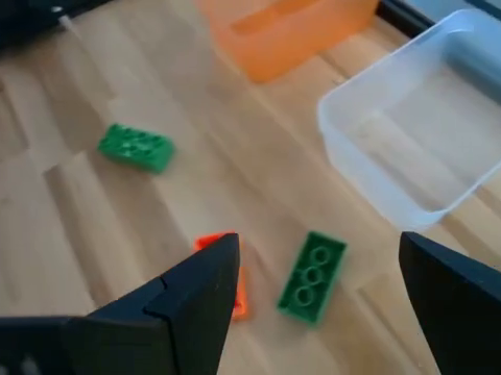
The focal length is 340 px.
Input: remaining fingertip advance to the green block at <307, 293>? Tell me briefly.
Output: Looks like 0.11 m.
